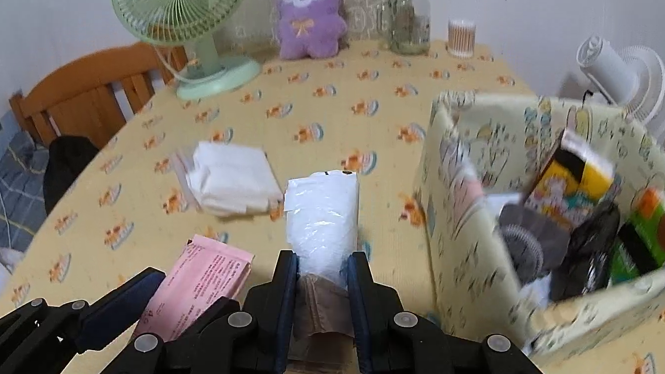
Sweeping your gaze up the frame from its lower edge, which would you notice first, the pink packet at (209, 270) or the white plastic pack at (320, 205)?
the pink packet

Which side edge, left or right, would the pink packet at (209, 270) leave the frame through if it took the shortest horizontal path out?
left

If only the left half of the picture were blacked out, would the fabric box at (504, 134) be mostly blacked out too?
no

